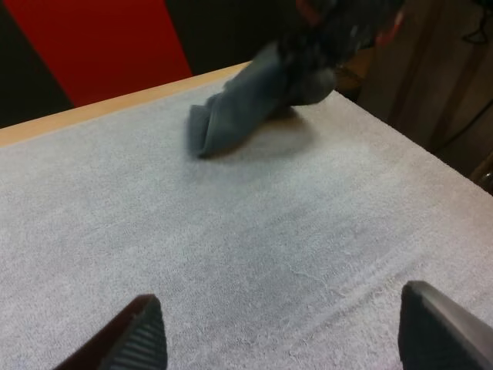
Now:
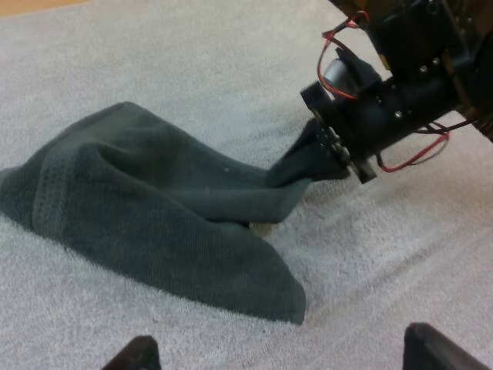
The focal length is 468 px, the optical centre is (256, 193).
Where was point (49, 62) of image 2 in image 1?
[85, 208]
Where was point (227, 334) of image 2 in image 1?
out of view
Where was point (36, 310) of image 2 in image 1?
out of view
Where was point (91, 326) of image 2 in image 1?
out of view
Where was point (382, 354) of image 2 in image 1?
out of view
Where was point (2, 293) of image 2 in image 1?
out of view
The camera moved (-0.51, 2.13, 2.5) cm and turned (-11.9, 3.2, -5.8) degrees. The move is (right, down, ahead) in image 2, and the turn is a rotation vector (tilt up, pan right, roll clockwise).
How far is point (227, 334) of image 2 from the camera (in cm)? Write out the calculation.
Match in image 1: out of view, so can't triangulate
Depth ≈ 37.4 cm
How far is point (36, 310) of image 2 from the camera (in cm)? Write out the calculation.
Match in image 1: out of view, so can't triangulate
Depth ≈ 34.1 cm
